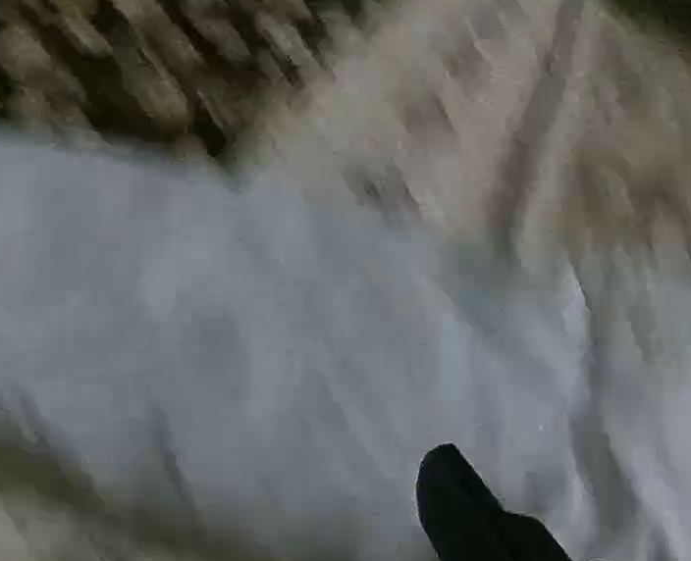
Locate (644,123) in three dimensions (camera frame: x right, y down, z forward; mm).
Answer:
(290, -142, 508)

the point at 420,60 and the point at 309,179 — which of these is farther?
the point at 420,60

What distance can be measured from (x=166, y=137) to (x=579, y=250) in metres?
0.272

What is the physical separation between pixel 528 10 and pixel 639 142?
202 millimetres

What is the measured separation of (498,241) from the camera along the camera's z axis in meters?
0.362

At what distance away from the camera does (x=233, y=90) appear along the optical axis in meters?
0.388

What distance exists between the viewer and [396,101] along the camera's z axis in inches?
16.61

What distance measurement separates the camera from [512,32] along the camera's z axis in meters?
0.541

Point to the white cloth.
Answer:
[136, 331]

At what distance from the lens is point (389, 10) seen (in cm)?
50.6

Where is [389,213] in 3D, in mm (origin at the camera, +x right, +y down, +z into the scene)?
(26, -39, 353)

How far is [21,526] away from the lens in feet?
0.654

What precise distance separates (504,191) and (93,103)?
0.274 meters

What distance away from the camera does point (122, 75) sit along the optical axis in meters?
0.373

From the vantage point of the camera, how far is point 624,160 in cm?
45.9

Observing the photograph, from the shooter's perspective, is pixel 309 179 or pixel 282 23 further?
pixel 282 23

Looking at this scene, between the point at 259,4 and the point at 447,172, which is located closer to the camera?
the point at 447,172

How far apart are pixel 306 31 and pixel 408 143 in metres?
0.137
